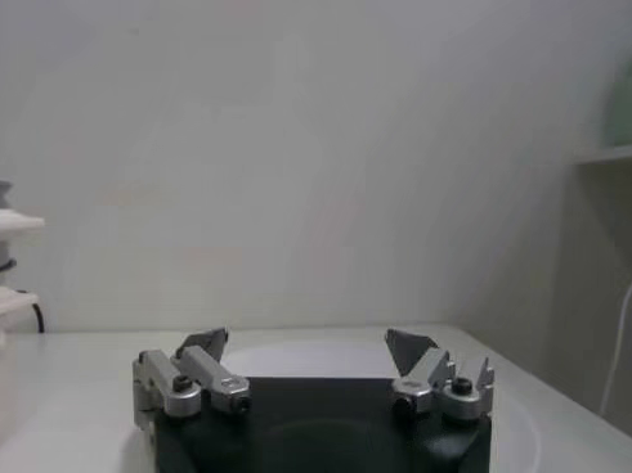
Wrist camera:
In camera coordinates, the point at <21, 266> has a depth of 62.0 cm.
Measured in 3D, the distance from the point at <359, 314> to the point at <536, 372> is 34.7 cm.
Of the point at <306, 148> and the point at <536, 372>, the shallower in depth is the point at <306, 148>.
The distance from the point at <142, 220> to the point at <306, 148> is 28.2 cm.
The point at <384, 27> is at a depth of 66.6 cm.
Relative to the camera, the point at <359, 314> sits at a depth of 70.9 cm.
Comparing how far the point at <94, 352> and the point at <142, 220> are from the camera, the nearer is the point at <94, 352>.
